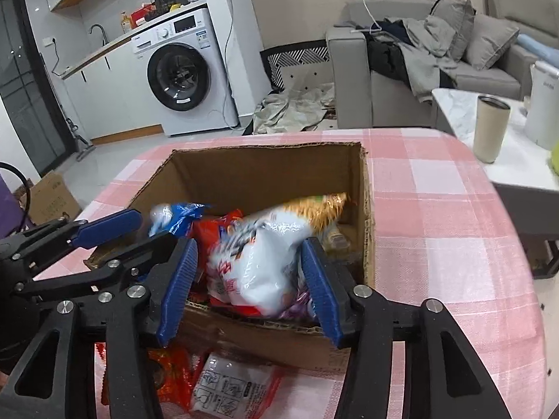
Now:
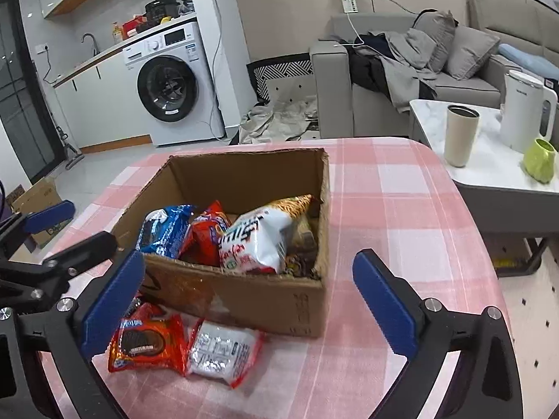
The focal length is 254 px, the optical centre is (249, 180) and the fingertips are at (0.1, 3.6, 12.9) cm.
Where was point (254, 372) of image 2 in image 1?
[270, 412]
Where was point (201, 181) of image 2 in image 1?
[210, 178]
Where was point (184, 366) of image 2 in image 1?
[188, 401]
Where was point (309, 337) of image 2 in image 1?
[338, 372]
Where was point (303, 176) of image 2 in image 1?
[334, 174]
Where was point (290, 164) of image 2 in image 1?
[318, 161]
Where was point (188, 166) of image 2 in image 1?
[194, 162]
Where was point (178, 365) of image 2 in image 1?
[181, 401]
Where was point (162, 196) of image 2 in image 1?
[166, 194]
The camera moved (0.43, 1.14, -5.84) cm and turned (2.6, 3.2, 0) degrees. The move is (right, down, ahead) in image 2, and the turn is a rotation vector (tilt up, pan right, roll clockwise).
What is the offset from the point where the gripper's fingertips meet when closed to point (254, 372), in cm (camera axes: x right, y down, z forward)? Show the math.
Same point in image 1: (270, 412)
Lens distortion: too large to triangulate
Depth by eye: about 19.3 cm
Right of the camera: about 0.5 cm
Down from the camera: about 18.4 cm
From the fingertips = (right, down, depth) - fingertips = (0.5, 18.4, 19.3) - (0.1, 3.6, 12.9) = (0.4, 14.8, 6.4) cm
Between the fingers? no
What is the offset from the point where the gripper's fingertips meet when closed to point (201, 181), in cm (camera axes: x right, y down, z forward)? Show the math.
Same point in image 1: (210, 178)
Lens distortion: too large to triangulate
Depth by eye: about 35.8 cm
Right of the camera = (x - centre x) * depth / focal length = (201 - 249) * 35.8 / 254 = -6.8 cm
Down from the camera = (y - centre y) * depth / focal length = (181 - 180) * 35.8 / 254 = 0.1 cm
From the fingertips = (right, down, depth) - fingertips = (-6.8, 0.1, 35.8) - (0.1, 3.6, 12.9) = (-6.9, -3.5, 22.9) cm
Between the fingers? no
